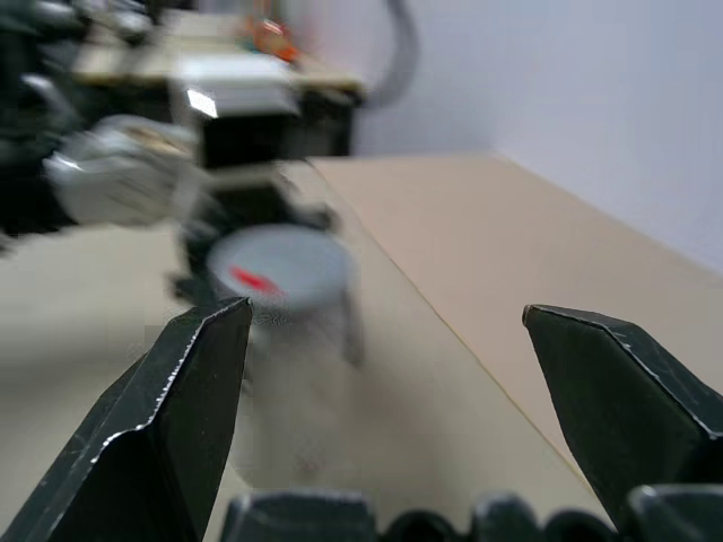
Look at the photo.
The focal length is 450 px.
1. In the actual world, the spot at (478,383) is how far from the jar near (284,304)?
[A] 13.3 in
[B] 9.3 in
[B] 9.3 in
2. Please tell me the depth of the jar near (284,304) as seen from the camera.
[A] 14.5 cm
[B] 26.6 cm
[A] 14.5 cm
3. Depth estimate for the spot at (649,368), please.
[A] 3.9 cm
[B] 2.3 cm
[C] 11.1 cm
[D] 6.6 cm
[D] 6.6 cm
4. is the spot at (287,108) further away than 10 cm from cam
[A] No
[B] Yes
[B] Yes
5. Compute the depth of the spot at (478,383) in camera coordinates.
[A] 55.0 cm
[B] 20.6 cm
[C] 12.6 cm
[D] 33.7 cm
[D] 33.7 cm
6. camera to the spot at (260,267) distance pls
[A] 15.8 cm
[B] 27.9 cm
[A] 15.8 cm
